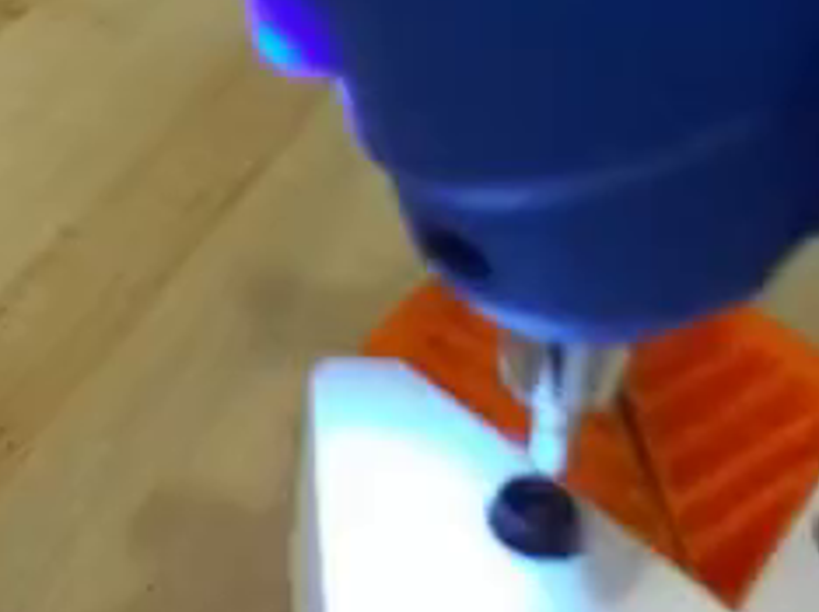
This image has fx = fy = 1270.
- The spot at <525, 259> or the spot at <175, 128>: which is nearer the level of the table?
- The spot at <175, 128> is lower.
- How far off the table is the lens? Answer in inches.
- It's 11.1 inches up.
